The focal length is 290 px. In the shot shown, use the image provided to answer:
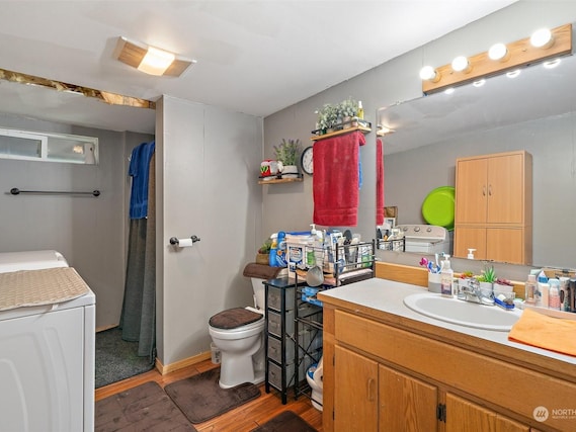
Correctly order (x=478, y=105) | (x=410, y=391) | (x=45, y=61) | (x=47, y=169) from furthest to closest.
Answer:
(x=47, y=169) → (x=45, y=61) → (x=478, y=105) → (x=410, y=391)

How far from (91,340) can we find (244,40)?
1631 mm

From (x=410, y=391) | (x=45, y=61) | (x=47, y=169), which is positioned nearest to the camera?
(x=410, y=391)

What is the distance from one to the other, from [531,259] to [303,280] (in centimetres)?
123

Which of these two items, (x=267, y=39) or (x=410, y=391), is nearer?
(x=410, y=391)

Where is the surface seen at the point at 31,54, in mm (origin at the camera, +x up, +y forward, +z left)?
(979, 1754, 1548)

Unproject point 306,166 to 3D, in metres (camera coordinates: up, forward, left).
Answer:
(0.41, 2.42, -0.15)

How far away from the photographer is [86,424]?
1067mm

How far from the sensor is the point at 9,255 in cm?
201

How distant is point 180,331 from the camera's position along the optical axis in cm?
247

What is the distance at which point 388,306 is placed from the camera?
4.22 ft

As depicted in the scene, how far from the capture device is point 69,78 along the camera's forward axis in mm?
2088

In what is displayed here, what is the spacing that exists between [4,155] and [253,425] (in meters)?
3.19

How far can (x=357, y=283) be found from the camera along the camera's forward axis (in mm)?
1695

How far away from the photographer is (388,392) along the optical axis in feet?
3.94

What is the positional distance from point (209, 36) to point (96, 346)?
9.45 feet

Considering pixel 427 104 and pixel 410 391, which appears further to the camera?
pixel 427 104

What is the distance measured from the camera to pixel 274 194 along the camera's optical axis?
2.83 m

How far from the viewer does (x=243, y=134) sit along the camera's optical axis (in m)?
2.86

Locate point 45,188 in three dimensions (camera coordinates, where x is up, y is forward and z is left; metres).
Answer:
(0.27, 2.88, 2.41)

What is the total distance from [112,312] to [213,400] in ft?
6.33

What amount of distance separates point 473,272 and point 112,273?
3.41m

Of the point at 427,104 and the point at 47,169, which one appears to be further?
the point at 47,169
